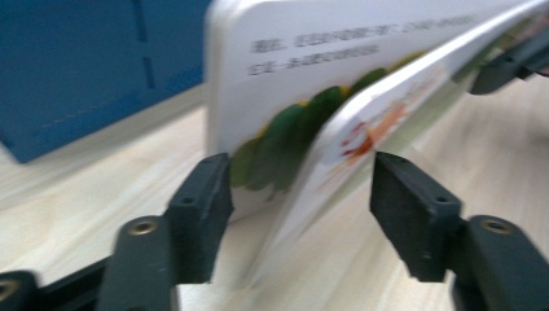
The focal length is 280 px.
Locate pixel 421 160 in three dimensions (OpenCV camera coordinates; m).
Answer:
(0.121, 0.004, 0.230)

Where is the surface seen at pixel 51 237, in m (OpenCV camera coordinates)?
(-0.113, 0.042, 0.141)

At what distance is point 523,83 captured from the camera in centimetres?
35.3

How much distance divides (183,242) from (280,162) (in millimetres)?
80

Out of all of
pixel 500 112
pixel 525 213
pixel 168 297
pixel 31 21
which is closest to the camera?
pixel 168 297

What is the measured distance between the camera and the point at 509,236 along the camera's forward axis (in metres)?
0.060

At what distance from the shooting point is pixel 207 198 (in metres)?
0.074

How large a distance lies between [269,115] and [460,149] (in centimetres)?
21.5

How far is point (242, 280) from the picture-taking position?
0.484 feet

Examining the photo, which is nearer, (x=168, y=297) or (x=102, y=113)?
(x=168, y=297)

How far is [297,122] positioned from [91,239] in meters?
0.122

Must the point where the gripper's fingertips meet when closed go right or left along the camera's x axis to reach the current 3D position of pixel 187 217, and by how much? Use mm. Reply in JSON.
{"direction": "left", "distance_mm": 31}

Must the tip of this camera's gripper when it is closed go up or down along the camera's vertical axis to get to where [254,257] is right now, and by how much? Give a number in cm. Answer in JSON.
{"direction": "down", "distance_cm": 4.9}

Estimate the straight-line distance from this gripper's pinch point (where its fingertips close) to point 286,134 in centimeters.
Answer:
2.4

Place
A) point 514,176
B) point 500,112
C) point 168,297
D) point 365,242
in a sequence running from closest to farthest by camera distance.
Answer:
point 168,297
point 365,242
point 514,176
point 500,112

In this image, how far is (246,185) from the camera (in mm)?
137

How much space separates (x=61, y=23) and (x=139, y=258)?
0.131 metres

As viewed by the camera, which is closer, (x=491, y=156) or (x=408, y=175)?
(x=408, y=175)

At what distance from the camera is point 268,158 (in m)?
0.136

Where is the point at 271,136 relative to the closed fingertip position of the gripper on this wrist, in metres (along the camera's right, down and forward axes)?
(-0.011, -0.016, 0.011)

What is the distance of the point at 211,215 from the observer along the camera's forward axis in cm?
7.5

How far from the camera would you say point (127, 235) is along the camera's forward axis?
64mm

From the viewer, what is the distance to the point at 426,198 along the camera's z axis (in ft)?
0.234

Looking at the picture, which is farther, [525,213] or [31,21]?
[525,213]

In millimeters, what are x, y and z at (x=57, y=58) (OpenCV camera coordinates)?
(-107, -48, 138)

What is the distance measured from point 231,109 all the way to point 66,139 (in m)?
0.131

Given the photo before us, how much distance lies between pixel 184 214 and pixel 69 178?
13.5cm
